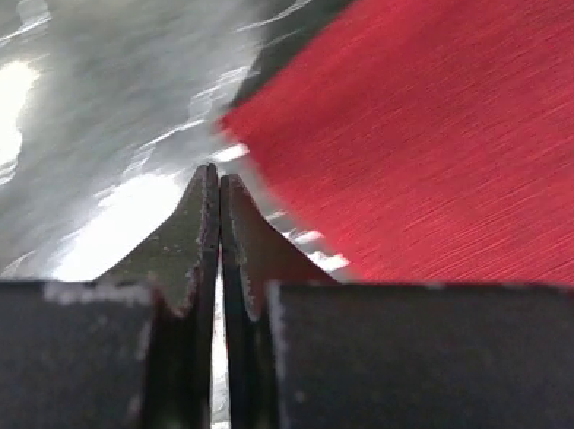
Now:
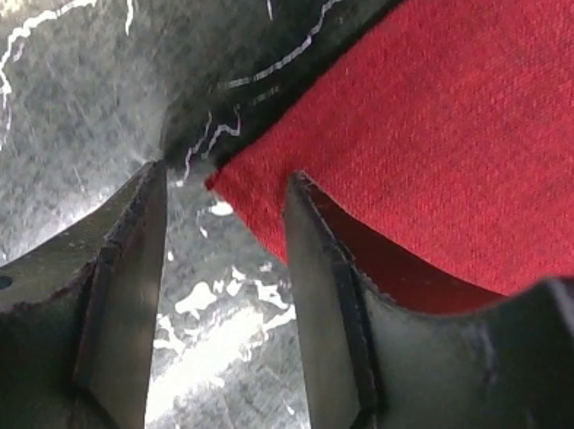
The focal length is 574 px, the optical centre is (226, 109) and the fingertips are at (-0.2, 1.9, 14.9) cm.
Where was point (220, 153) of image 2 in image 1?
[240, 92]
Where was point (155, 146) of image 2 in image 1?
[178, 82]
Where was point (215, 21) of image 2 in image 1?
out of view
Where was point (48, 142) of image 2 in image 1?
[80, 73]
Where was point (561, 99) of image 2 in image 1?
out of view
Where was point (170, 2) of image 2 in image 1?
out of view
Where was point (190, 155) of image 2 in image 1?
[211, 94]
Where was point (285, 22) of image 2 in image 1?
out of view
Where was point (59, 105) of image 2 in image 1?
[90, 38]
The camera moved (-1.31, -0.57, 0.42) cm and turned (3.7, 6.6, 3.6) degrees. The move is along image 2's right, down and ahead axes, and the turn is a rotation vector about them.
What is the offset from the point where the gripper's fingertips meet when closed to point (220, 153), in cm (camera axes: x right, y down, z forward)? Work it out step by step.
Same point in image 1: (240, 92)
Lens distortion: small
With the camera's turn undone = (240, 92) rotated by (-3.7, -6.6, -3.6) degrees = (174, 130)
Shift in x = 174 - 220 = -46 px
Pixels from centre = 174 - 226 = -52 px
Depth = (focal length × move right - pixels from centre × move ahead) / shift = (574 × (-1.31) - (-52) × 0.42) / (-46) = (-751.94 - (-21.84)) / (-46) = -730.1 / (-46) = 15.9 cm
Right of the camera = (x - centre x) × depth / focal length = (220 - 226) × 15.9 / 574 = -0.2 cm
Down from the camera = (y - centre y) × depth / focal length = (153 - 109) × 15.9 / 574 = 1.2 cm
From the fingertips = (right, down, depth) - fingertips = (-0.2, 1.2, 15.9) - (-0.2, 1.9, 14.9) = (0.0, -0.7, 1.0) cm
If I closed now, would that point be between the fingertips? maybe
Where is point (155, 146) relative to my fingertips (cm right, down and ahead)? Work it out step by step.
Same point in image 1: (178, 82)
Lens distortion: small
With the camera's turn undone = (178, 82) rotated by (-3.7, -6.6, -3.6) degrees = (110, 124)
Shift in x = 110 - 155 = -45 px
Pixels from centre = 110 - 226 = -116 px
Depth = (focal length × move right - pixels from centre × move ahead) / shift = (574 × (-1.31) - (-116) × 0.42) / (-45) = (-751.94 - (-48.72)) / (-45) = -703.22 / (-45) = 15.6 cm
Right of the camera = (x - centre x) × depth / focal length = (155 - 226) × 15.6 / 574 = -1.9 cm
Down from the camera = (y - centre y) × depth / focal length = (146 - 109) × 15.6 / 574 = 1.0 cm
From the fingertips = (right, down, depth) - fingertips = (-1.9, 1.0, 15.6) - (-0.2, 1.9, 14.9) = (-1.7, -0.9, 0.7) cm
If I closed now, would that point be between the fingertips? maybe
